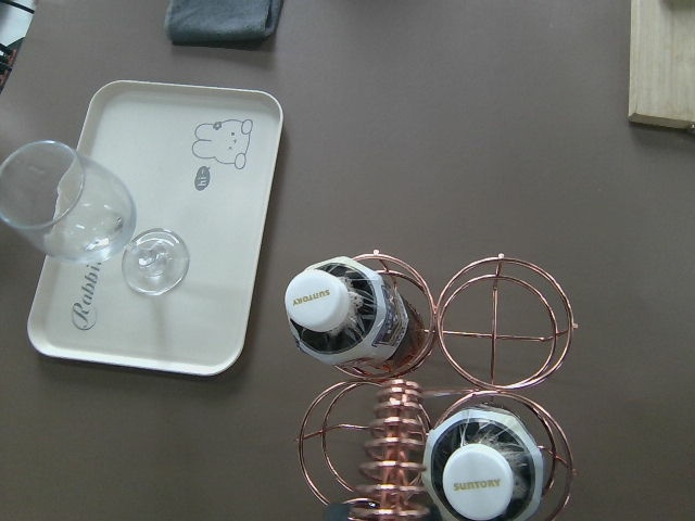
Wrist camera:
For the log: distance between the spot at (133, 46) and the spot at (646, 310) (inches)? 24.9 in
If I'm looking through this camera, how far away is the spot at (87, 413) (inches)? 19.4 in
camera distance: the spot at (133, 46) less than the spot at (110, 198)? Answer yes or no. no
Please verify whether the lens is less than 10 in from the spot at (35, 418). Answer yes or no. no
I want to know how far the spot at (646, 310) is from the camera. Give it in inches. 19.4 in
